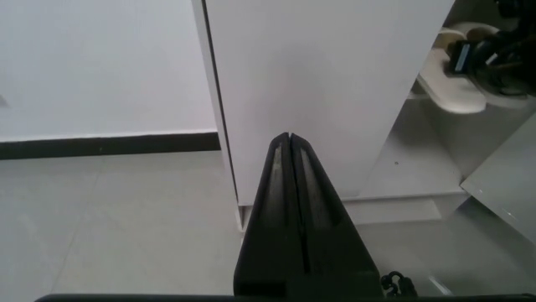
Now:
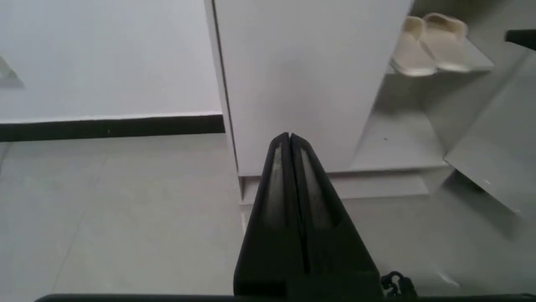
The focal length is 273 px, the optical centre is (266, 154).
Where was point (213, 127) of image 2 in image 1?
[210, 145]
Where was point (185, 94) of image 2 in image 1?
[181, 111]
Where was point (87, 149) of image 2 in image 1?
[77, 168]
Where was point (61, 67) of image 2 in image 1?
[47, 84]
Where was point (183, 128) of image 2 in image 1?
[180, 146]
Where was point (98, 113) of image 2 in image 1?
[88, 131]
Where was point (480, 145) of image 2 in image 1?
[505, 178]
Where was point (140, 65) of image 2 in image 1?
[132, 82]
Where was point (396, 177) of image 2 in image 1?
[407, 202]
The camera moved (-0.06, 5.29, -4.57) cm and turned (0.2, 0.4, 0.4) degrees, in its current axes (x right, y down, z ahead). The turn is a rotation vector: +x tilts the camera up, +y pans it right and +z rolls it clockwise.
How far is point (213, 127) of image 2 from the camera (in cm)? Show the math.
In image 1: (210, 145)
Lens distortion: small
Without the rotation = (210, 145) rotated by (-0.2, -0.4, -0.4) degrees = (208, 146)
Shift in y = 146 - 127 = 19 px
Pixels from centre = 146 - 154 = -8 px
Depth = (focal length · move down - pixels from centre · move ahead) / shift = (273 · 5.29 - (-8) · (-4.57)) / 19 = (1444.17 - 36.56) / 19 = 1407.61 / 19 = 74.1 cm
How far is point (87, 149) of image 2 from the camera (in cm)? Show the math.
In image 1: (77, 168)
Lens distortion: small
Without the rotation = (77, 168) rotated by (-0.2, -0.4, -0.4) degrees = (74, 170)
Shift in y = 170 - 149 = 21 px
Pixels from centre = 170 - 154 = 16 px
Depth = (focal length · move down - pixels from centre · move ahead) / shift = (273 · 5.29 - 16 · (-4.57)) / 21 = (1444.17 - (-73.12)) / 21 = 1517.29 / 21 = 72.3 cm
